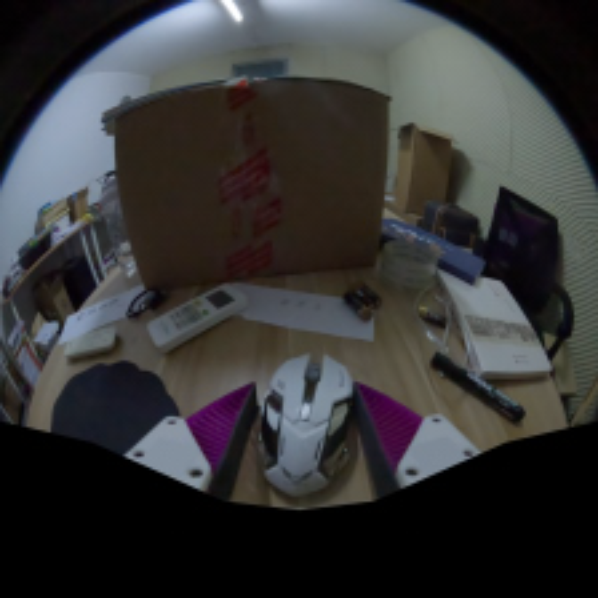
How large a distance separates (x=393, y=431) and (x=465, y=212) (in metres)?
1.841

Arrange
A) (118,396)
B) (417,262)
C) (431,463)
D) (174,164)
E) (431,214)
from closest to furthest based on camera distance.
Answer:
(431,463), (118,396), (174,164), (417,262), (431,214)

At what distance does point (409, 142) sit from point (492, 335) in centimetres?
199.6

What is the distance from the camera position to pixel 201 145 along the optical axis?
234 millimetres

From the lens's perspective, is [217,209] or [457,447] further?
[217,209]

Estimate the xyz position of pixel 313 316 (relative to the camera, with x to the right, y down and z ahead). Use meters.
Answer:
(0.018, 0.022, 0.293)

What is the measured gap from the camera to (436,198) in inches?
64.30

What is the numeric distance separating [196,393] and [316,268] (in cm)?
26.4

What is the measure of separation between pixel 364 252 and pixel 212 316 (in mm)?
262

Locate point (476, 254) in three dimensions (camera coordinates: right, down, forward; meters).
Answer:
(0.880, -0.216, 0.894)

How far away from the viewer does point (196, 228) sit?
299mm

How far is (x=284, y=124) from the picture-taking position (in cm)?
23.8

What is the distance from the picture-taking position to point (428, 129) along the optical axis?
4.090 ft

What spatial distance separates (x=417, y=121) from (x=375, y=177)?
9.380ft

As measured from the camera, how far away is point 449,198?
1.699m

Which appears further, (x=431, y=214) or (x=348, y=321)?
(x=431, y=214)

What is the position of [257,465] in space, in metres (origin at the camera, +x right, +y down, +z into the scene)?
(-0.032, 0.129, 0.143)

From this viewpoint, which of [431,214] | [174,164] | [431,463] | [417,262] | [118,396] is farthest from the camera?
[431,214]

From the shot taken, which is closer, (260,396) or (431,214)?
(260,396)

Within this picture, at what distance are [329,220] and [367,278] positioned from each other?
0.113 meters

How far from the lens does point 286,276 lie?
1.229ft

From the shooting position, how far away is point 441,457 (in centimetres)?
6.5

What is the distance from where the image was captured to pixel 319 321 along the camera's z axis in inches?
11.23
